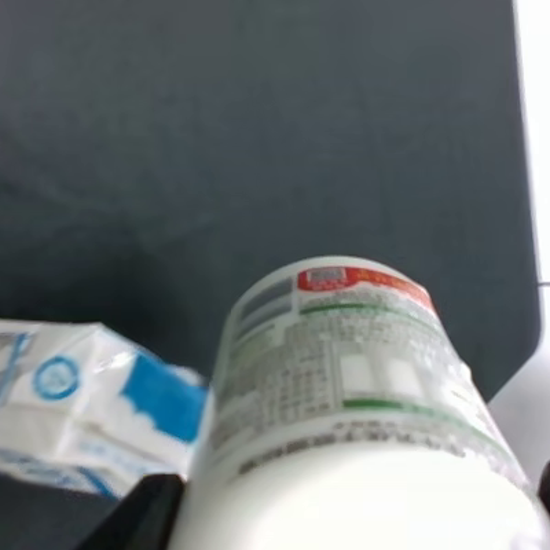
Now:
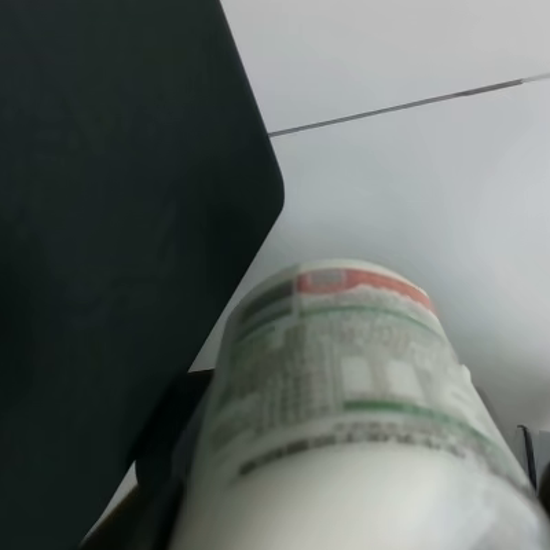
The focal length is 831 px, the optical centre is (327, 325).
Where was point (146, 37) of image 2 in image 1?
[460, 189]
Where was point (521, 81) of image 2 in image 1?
out of view
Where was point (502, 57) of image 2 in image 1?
out of view
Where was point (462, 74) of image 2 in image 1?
out of view
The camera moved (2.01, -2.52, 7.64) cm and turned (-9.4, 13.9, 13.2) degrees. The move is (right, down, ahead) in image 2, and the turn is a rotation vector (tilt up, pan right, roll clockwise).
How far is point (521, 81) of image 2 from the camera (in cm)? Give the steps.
Same point in image 1: out of view, so can't triangulate
Depth ≈ 51.5 cm
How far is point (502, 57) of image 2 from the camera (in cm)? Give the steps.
Same point in image 1: out of view, so can't triangulate
Depth ≈ 50.8 cm
